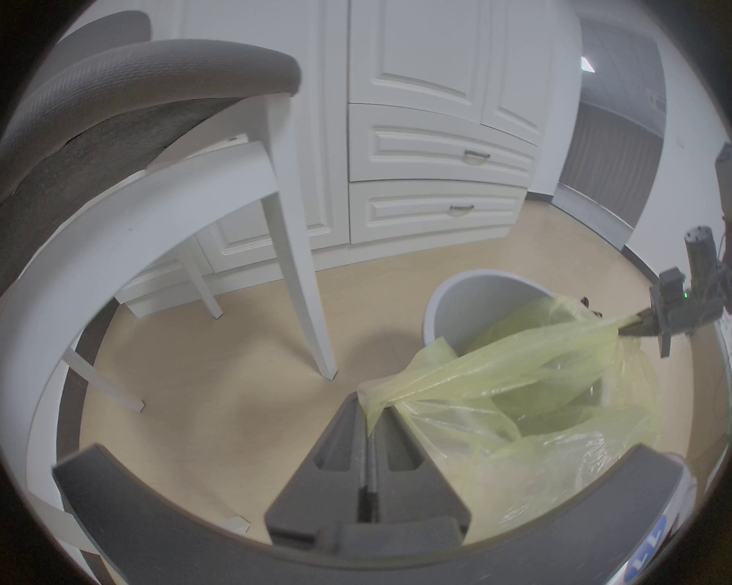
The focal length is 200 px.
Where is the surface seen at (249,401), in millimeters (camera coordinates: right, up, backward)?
(-228, -211, -323)

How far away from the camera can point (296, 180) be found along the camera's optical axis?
0.453 feet

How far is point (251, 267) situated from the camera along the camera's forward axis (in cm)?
51.4

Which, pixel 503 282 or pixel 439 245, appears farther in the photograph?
pixel 439 245

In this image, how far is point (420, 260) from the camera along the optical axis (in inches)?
25.99

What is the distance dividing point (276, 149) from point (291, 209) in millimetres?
48

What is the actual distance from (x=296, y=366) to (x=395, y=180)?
0.511 m

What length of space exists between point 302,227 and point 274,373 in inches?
13.00

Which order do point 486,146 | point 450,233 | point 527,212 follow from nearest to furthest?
1. point 486,146
2. point 450,233
3. point 527,212

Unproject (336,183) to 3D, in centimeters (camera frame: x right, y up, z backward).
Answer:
(-7.2, 26.6, -43.8)

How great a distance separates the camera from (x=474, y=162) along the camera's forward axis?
49.5 centimetres

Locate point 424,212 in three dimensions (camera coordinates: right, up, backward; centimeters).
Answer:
(18.3, 25.5, -58.0)

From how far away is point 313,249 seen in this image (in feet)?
1.813

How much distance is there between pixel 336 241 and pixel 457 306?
1.315ft

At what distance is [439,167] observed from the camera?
18.94 inches

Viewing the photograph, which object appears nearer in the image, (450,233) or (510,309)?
(510,309)

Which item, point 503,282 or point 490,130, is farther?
point 490,130

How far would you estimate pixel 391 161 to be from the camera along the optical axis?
0.438 meters

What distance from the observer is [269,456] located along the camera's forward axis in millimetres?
256

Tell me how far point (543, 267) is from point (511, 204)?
301 millimetres

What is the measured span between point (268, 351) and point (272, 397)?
0.352 feet

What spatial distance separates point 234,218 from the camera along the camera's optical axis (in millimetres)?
403

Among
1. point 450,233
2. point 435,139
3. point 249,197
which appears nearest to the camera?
point 249,197
